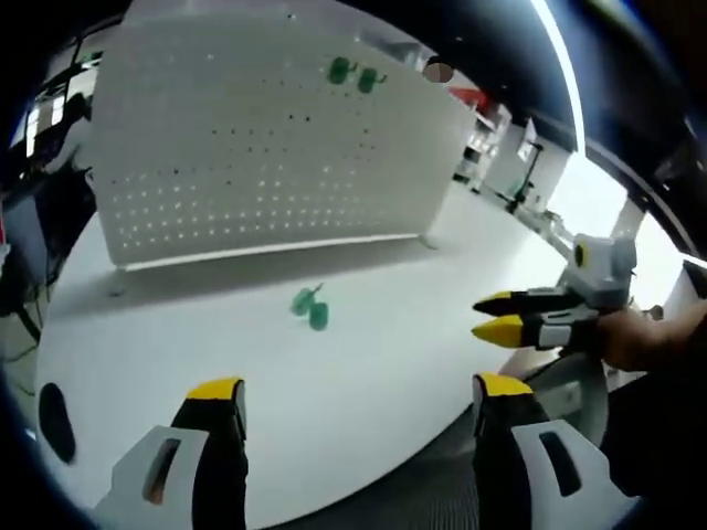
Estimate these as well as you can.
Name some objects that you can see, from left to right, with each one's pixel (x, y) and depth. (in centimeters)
green plastic hook: [304, 300], 32.6 cm
green plastic hook: [339, 69], 24.1 cm
green plastic hook: [368, 80], 27.3 cm

